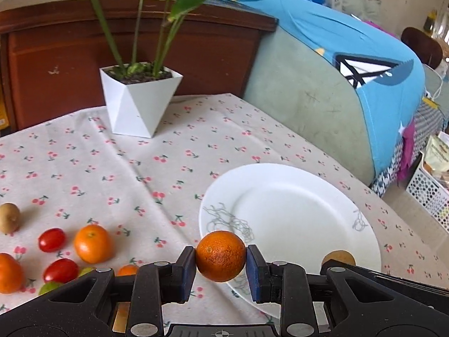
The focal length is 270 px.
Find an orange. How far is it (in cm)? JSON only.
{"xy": [221, 253], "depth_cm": 13.7}
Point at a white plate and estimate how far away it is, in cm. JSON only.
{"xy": [282, 209], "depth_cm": 29.3}
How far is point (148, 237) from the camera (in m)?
0.231
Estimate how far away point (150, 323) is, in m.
0.063
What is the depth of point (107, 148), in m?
0.310
